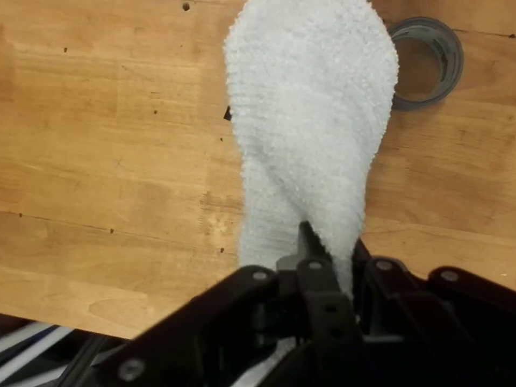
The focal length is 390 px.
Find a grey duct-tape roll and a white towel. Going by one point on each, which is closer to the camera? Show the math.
Grey duct-tape roll: at (422, 28), depth ≈ 42.8 cm
White towel: at (310, 50), depth ≈ 16.3 cm
Compare the depths: 16.3 < 42.8
Closer to the camera: white towel
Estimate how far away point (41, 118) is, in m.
0.526
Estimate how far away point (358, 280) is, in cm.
13.7
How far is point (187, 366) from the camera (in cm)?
8.6
